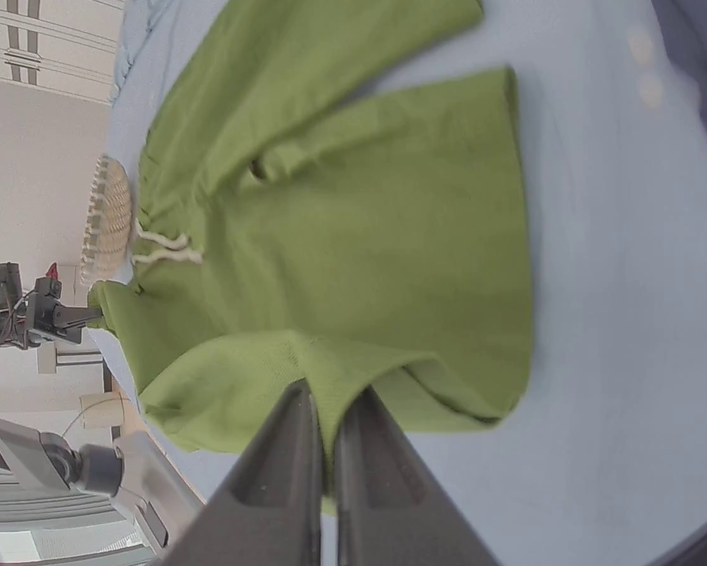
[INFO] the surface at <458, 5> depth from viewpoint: 11.9 centimeters.
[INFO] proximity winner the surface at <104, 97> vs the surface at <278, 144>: The surface at <278, 144>.
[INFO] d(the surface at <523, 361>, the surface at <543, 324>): 1.6 centimeters.
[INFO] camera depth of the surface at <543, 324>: 12.1 centimeters.
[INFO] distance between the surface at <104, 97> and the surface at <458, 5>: 267.8 centimeters.
